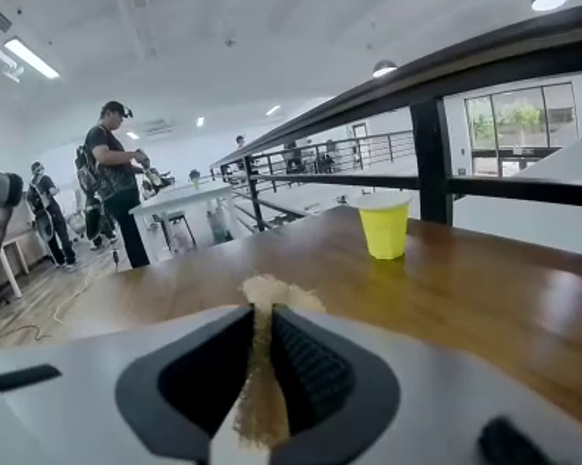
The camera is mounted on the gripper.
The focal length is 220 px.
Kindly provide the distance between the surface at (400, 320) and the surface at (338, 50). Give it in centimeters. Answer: 559.6
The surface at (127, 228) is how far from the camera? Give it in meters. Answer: 1.433
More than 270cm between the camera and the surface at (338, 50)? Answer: yes
